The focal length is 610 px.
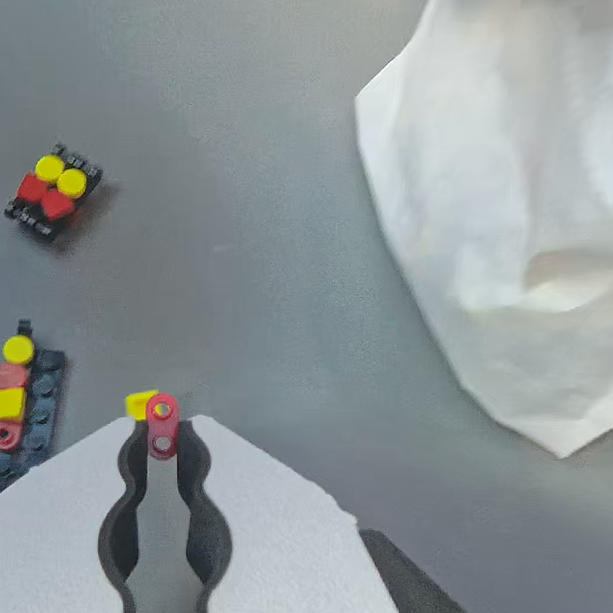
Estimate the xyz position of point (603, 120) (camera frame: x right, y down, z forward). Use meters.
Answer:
(0.050, -0.029, 0.138)

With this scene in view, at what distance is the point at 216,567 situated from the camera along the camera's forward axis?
88mm

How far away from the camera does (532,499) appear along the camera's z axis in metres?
0.19

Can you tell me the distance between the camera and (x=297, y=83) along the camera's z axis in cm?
23.7

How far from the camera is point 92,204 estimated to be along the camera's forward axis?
19.8 cm

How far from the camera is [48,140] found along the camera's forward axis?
20.4 centimetres

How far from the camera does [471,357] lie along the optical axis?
0.613 feet

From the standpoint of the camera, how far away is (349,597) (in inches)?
3.10

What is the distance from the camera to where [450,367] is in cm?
20.2

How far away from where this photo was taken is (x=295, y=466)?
0.17 m
